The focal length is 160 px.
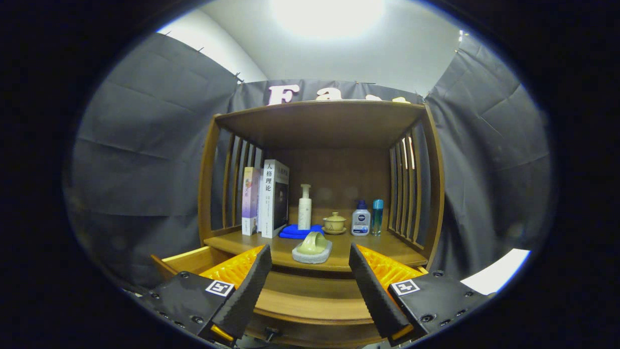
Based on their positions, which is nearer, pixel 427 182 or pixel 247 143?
pixel 247 143

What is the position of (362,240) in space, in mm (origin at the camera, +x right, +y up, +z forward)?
(155, -224, 433)

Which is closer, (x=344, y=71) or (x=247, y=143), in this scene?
(x=247, y=143)

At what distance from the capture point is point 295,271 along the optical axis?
15.38 inches

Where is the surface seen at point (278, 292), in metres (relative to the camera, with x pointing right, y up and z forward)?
(-0.077, -0.312, 0.283)

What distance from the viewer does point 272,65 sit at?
239.1cm

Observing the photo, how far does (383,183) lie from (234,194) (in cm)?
53.7

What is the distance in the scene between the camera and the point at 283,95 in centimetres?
144.9

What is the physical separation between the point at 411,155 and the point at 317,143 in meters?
0.330

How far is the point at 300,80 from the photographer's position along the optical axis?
61.02 inches

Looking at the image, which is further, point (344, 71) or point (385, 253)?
point (344, 71)

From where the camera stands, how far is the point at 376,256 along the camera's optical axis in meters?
0.111

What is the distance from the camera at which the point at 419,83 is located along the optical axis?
1829mm

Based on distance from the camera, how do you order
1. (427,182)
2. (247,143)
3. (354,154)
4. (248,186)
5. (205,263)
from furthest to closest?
1. (427,182)
2. (354,154)
3. (247,143)
4. (248,186)
5. (205,263)

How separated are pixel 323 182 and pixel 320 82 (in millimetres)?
1560

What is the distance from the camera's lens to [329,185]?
0.628 meters

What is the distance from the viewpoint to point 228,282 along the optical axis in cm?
7.0

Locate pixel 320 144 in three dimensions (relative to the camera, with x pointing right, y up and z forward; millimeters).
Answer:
(38, 129, 603)

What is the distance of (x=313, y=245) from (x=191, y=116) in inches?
43.56

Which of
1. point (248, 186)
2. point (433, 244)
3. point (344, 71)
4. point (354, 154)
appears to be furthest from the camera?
point (344, 71)

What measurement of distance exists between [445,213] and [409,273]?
105.5 centimetres

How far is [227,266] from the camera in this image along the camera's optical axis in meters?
0.091

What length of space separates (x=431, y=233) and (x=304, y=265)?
26.2 cm
